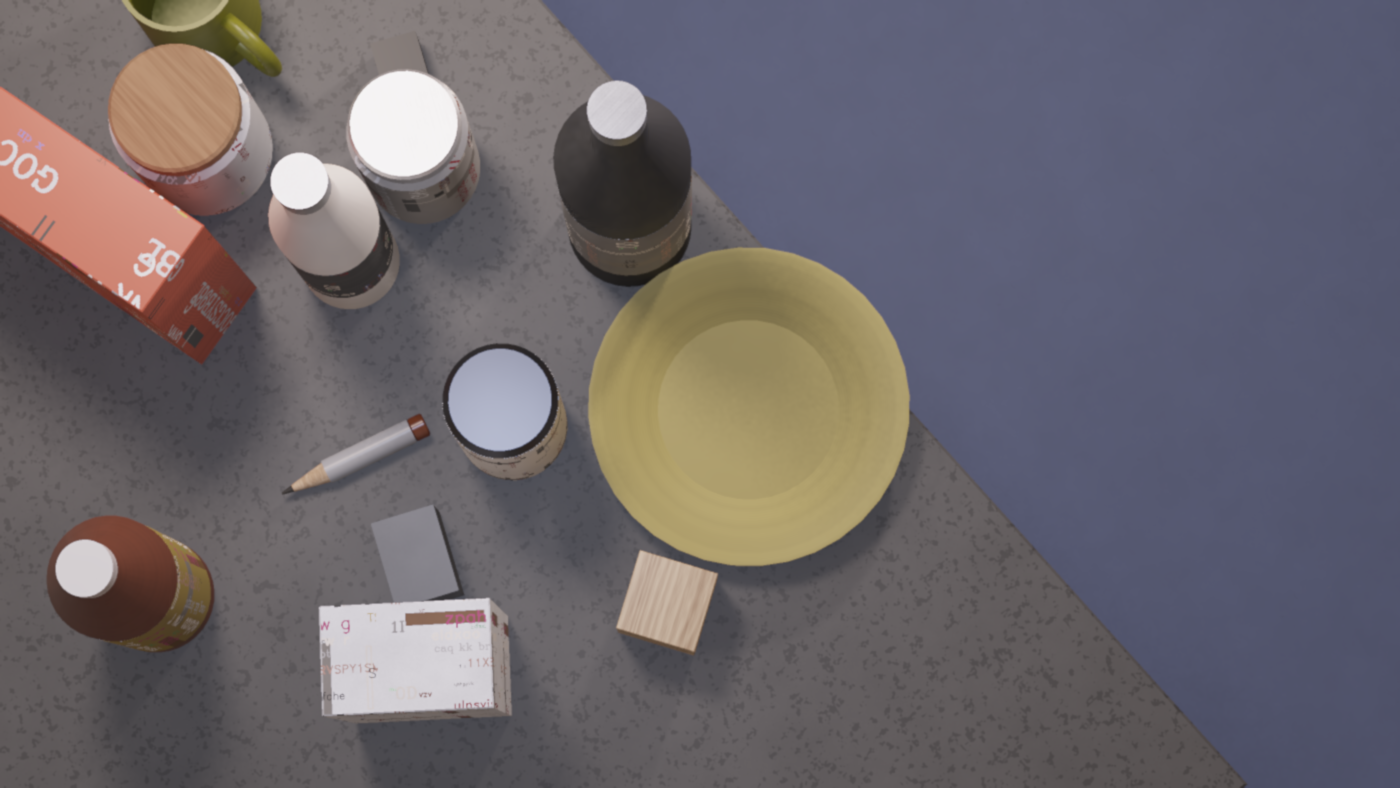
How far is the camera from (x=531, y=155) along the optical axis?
69.50 inches

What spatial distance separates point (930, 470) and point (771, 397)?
4.17 inches

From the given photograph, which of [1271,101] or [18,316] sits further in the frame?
[1271,101]

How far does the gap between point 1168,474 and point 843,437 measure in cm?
83.3

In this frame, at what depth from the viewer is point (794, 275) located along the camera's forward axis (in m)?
1.74

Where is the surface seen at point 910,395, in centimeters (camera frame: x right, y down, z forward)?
(18.4, 0.1, 251.2)

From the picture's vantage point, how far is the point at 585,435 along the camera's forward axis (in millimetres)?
1742

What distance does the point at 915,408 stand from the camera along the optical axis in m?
2.51

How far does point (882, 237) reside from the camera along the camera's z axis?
253.1 centimetres

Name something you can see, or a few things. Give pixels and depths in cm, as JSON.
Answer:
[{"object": "block", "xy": [417, 557], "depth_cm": 168.7}]

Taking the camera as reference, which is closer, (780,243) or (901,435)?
(901,435)

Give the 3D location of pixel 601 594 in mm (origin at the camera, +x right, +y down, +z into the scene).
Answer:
(-59, 121, 1728)

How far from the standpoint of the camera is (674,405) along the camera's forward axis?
1740 millimetres

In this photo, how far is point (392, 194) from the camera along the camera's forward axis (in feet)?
5.49

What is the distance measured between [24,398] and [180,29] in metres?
0.25

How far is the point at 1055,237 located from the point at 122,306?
3.528 feet

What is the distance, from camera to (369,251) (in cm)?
163.7

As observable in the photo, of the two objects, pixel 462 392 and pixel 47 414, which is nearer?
pixel 462 392
